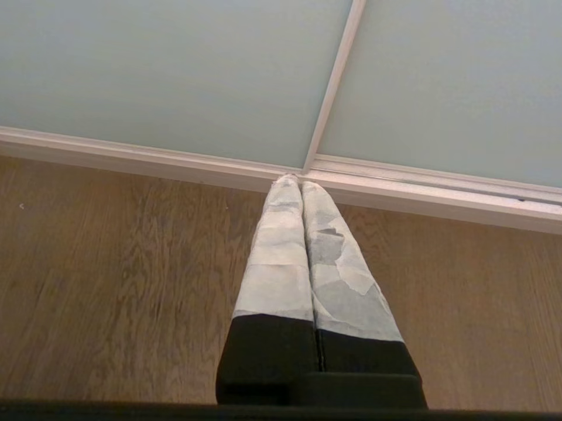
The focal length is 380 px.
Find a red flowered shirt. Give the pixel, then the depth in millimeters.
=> I don't see any red flowered shirt in this image.
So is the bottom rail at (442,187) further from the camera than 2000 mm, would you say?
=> No
